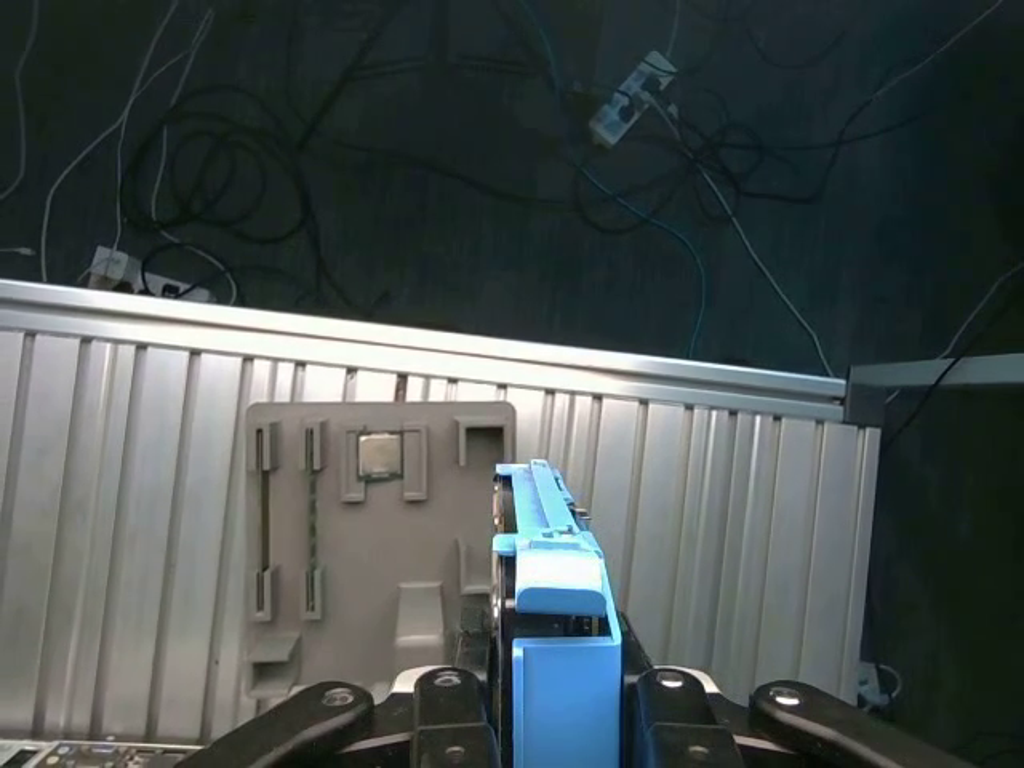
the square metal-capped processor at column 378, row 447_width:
0.031 m
